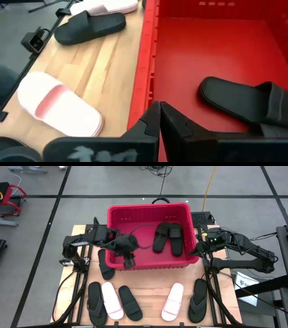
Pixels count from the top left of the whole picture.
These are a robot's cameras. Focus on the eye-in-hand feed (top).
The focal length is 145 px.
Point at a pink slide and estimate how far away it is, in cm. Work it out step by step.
Pixel: (56, 109)
Edges: (49, 125), (70, 90)
Size in pixels = sqrt((70 - 49)^2 + (125 - 90)^2) = 41 px
Physical size: about 9.1 cm
Depth = focal length * physical size / size in pixels = 145 * 9.1 / 41 = 32.2 cm
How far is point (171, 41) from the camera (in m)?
0.487
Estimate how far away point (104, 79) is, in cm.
41.8
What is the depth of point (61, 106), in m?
0.345
